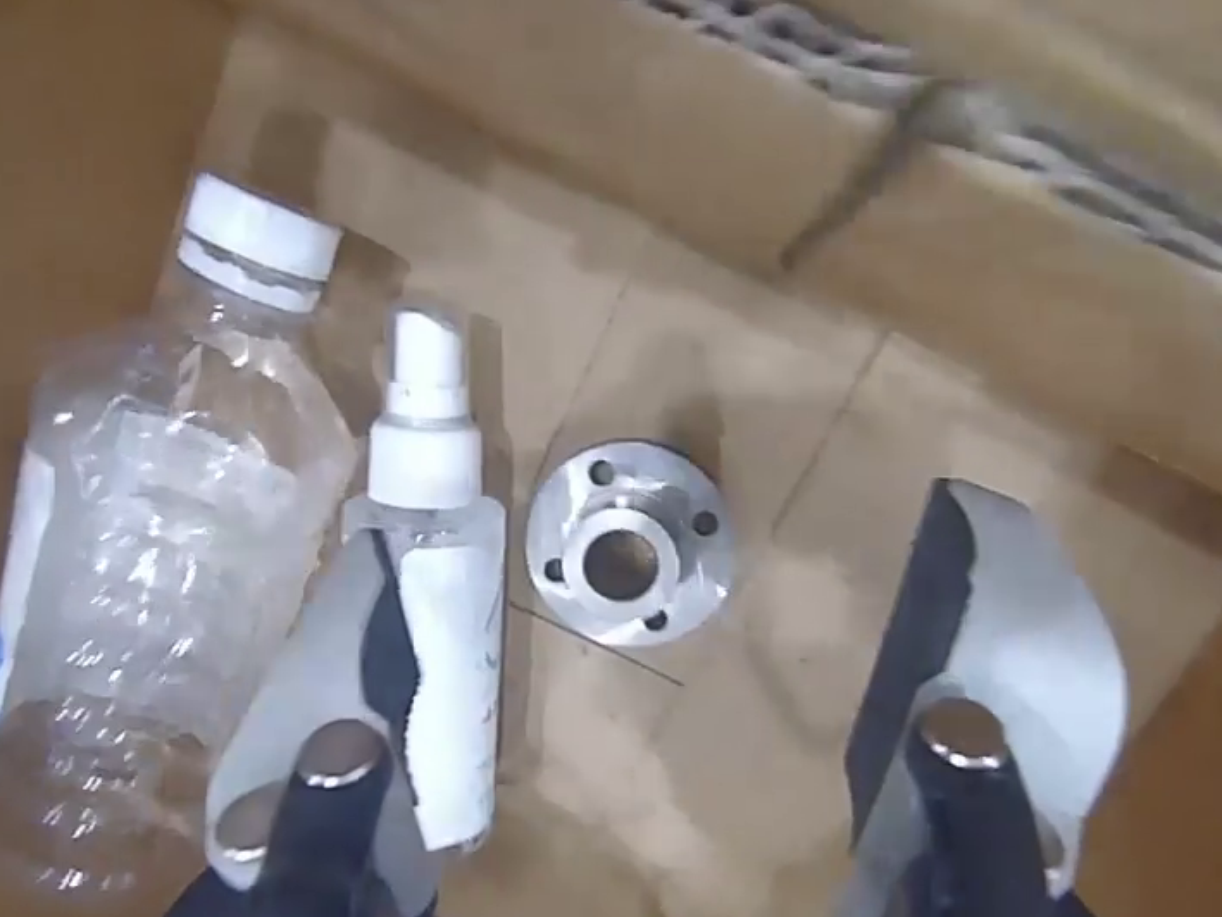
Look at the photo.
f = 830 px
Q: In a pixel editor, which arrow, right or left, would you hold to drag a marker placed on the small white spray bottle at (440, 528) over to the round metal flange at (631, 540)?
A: right
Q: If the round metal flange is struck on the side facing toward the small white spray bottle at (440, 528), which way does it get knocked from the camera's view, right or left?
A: right
